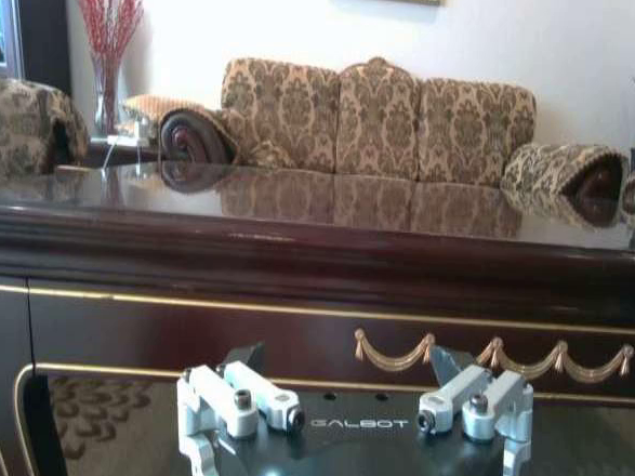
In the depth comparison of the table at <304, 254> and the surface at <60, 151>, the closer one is the table at <304, 254>.
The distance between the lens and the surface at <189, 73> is 8.4 feet.
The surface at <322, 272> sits 1.8 feet from the camera.
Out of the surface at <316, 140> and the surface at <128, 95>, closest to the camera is the surface at <316, 140>.
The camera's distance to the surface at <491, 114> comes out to 7.2 feet.
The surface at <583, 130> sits 8.2 feet from the camera.
